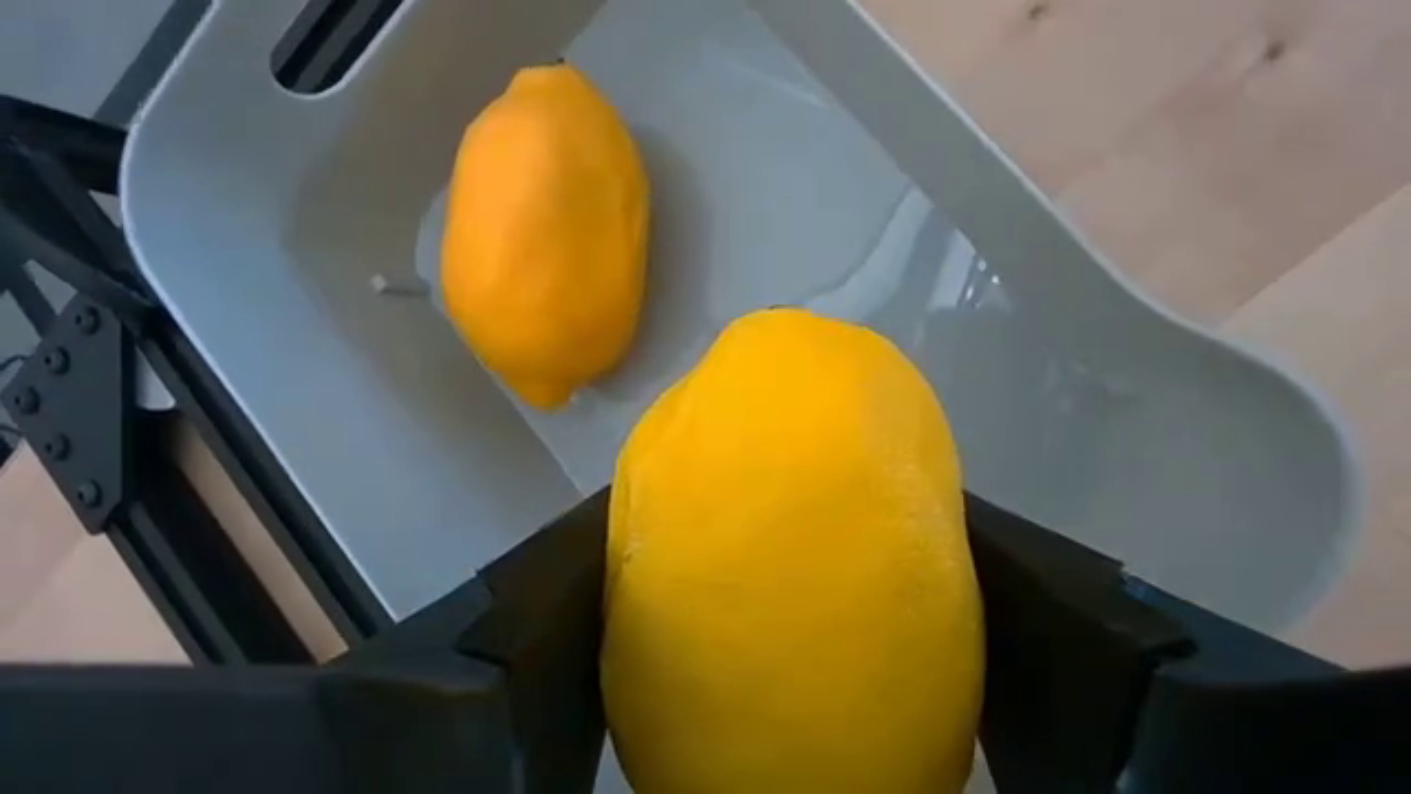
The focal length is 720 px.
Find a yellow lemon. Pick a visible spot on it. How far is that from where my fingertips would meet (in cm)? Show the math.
Where the fingertips would meet: pixel (777, 529), depth ≈ 11.0 cm
Yellow lemon: pixel (796, 636), depth ≈ 6.9 cm
Ahead = object depth - fingertip depth = 6.9 - 11.0 = -4.1 cm
Right of the fingertips ≈ -0.2 cm
Down from the fingertips ≈ 0.3 cm
Straight-line distance = √(ahead² + right² + down²) = √((-4.1)² + (-0.2)² + 0.3²) = 4.1 cm
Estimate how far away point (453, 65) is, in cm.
17.0
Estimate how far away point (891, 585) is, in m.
0.070
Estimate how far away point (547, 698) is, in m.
0.068
